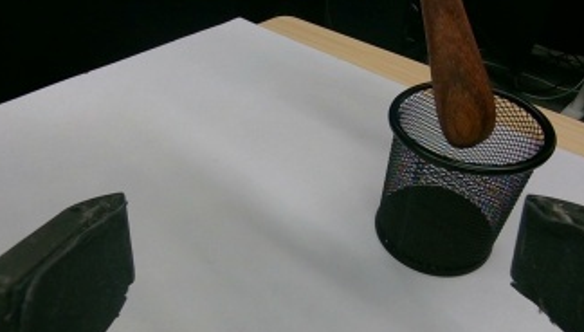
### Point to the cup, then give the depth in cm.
(467, 183), 20.5 cm

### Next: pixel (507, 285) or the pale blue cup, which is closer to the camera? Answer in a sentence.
I can't find the pale blue cup in this picture.

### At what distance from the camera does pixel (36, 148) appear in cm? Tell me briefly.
Approximately 36.9 cm.

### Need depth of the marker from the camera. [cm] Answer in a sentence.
I can't spot any marker.

